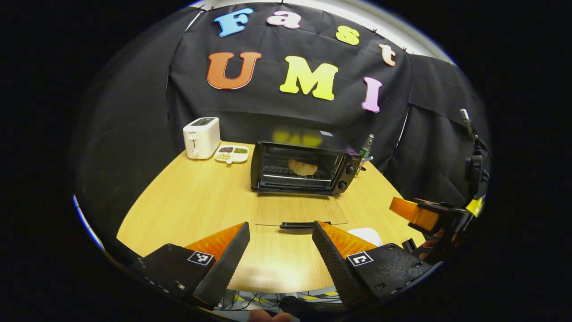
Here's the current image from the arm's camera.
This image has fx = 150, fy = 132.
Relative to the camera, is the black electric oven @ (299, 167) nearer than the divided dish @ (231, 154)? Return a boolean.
true
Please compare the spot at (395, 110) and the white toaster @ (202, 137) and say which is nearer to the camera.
The white toaster @ (202, 137), it seems.
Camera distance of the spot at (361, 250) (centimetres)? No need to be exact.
Roughly 8 centimetres.
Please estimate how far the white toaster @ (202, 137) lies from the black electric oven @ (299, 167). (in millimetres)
My estimate is 387 millimetres.
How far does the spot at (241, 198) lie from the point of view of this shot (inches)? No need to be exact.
Approximately 16 inches.
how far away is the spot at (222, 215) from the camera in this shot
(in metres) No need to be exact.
The camera is 0.33 metres from the spot at (222, 215).
